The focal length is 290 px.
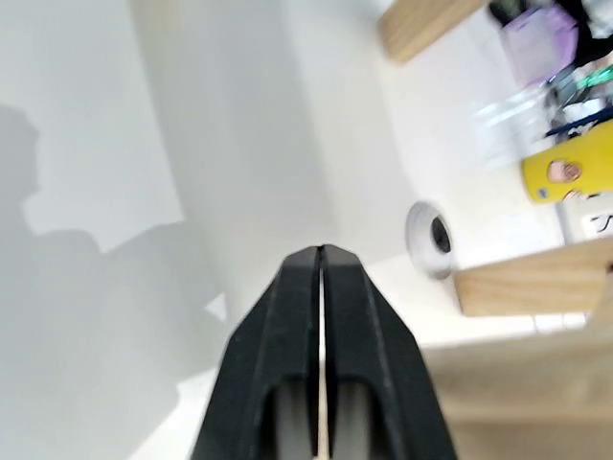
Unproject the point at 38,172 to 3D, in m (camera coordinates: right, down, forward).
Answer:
(-0.085, -0.023, 0.091)

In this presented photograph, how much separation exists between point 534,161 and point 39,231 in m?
0.50

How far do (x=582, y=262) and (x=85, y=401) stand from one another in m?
0.23

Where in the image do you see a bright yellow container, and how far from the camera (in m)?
(585,157), 0.336 m

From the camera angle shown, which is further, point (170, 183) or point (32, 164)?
point (170, 183)

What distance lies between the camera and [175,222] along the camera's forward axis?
4.46 inches

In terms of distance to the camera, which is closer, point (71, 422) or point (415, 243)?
point (71, 422)

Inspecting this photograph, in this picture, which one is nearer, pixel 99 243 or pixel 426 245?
pixel 99 243

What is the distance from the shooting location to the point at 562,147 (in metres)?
0.37

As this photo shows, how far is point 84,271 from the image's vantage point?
0.09m

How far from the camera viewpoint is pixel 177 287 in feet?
0.36

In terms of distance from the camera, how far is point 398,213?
205 millimetres

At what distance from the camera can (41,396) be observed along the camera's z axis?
0.08m

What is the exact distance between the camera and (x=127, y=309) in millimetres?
98

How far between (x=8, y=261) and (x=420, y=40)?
0.28 metres

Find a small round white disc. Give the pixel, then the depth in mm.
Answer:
(426, 239), 215 mm

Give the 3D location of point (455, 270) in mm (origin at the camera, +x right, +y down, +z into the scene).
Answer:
(115, 19, 232)

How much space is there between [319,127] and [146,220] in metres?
0.11

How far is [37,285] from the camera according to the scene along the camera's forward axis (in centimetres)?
8.6
